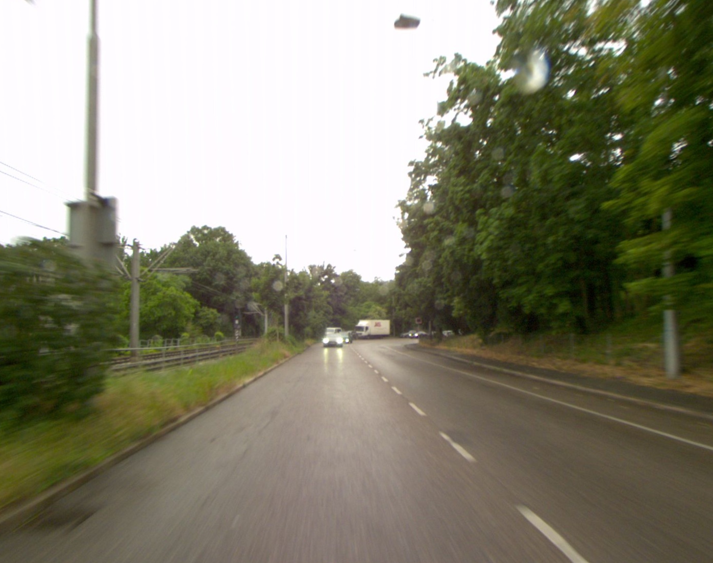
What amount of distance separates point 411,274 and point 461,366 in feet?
80.6

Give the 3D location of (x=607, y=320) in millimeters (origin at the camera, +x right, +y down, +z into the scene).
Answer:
(10673, 1770, 20569)

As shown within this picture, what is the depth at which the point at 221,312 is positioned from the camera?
216 feet

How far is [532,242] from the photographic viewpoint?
19.1 meters

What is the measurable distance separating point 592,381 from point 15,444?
15.0m

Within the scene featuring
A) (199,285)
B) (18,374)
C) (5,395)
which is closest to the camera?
(5,395)

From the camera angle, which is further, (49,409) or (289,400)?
(289,400)

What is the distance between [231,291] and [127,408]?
6632cm

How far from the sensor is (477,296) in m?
27.1

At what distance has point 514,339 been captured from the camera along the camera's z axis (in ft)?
89.2

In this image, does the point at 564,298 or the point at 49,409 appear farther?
the point at 564,298

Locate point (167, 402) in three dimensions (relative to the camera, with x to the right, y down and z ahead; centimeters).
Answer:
(-327, 208, 761)

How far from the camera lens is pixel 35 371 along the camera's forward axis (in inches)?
189

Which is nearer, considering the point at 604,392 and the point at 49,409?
the point at 49,409

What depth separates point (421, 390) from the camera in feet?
42.0

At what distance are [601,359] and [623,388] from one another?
3752mm

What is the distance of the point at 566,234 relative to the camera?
18.6 meters

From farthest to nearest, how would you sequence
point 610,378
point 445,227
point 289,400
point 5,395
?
point 445,227 > point 610,378 > point 289,400 > point 5,395

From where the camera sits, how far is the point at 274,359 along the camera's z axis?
21.1 metres

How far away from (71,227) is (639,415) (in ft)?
36.2

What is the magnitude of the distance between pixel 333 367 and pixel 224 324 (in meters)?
54.2

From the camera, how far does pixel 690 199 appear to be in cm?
1028

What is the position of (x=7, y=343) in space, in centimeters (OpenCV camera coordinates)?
(-411, 73, 518)
